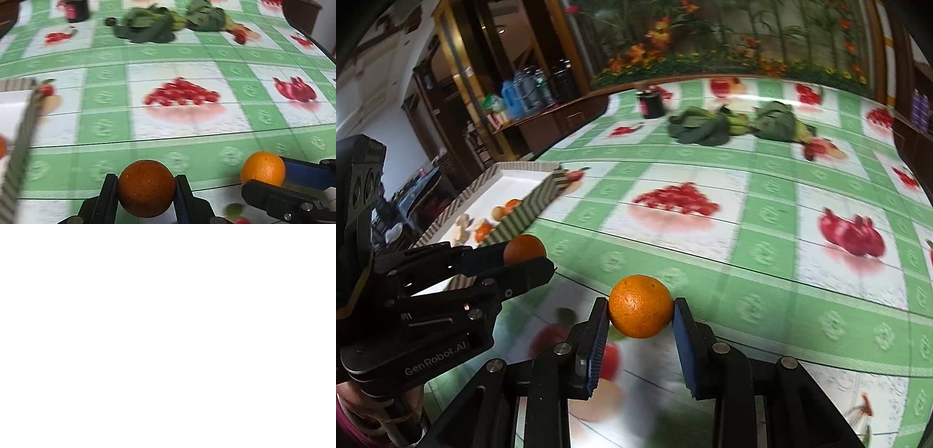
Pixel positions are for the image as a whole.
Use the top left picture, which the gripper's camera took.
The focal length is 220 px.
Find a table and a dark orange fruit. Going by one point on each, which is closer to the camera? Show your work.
Table: pixel (183, 146), depth: about 21.9 cm
Dark orange fruit: pixel (147, 192), depth: about 10.5 cm
Depths: 10.5 < 21.9
Answer: dark orange fruit
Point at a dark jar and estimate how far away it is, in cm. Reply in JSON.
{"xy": [75, 6], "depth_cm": 41.3}
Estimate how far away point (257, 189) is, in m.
0.129
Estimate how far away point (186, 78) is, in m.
0.294
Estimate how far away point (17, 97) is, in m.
0.249
